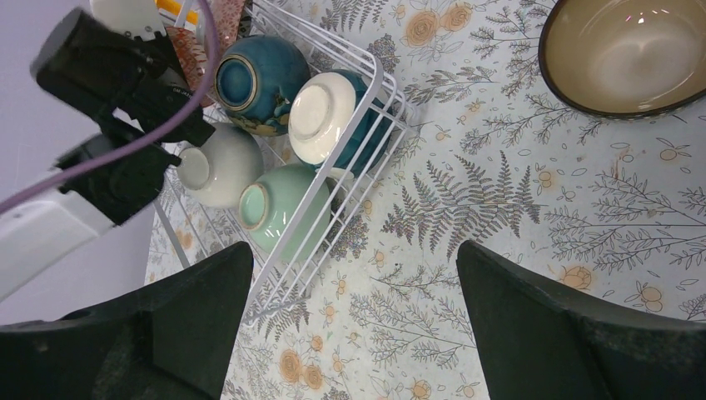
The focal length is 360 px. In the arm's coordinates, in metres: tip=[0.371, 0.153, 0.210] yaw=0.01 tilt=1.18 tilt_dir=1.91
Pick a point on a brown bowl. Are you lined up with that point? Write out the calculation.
Brown bowl: pixel (621, 46)
Spot straight below the gripper: (507, 259)
Gap right in the image ~ 0.100 m
Gap up in the image ~ 0.152 m
Image right, in the arm's axes = (cos(yaw), sin(yaw)) = (cos(0.01), sin(0.01)) = (1.000, 0.010)
Image up, in the arm's axes = (-sin(yaw), cos(yaw)) = (-0.010, 1.000)
Move = gap right * image right + gap up * image up = 0.100 * (1.000, 0.010) + 0.152 * (-0.010, 1.000) = (0.098, 0.153) m
New position = tip + move = (0.371, 0.153) + (0.098, 0.153) = (0.469, 0.306) m
Length of the move = sqrt(0.098**2 + 0.153**2) = 0.182 m
Lined up (within 0.02 m)? 0.182 >= 0.02, so no
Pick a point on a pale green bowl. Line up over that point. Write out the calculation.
Pale green bowl: pixel (270, 199)
Spot straight below the gripper: (507, 259)
Gap right in the image ~ -0.207 m
Gap up in the image ~ 0.067 m
Image right, in the arm's axes = (cos(yaw), sin(yaw)) = (cos(0.01), sin(0.01)) = (1.000, 0.010)
Image up, in the arm's axes = (-sin(yaw), cos(yaw)) = (-0.010, 1.000)
Move = gap right * image right + gap up * image up = -0.207 * (1.000, 0.010) + 0.067 * (-0.010, 1.000) = (-0.208, 0.065) m
New position = tip + move = (0.371, 0.153) + (-0.208, 0.065) = (0.163, 0.218) m
Length of the move = sqrt((-0.208)**2 + 0.065**2) = 0.218 m
Lined up before moving (within 0.02 m)? 0.218 >= 0.02, so no
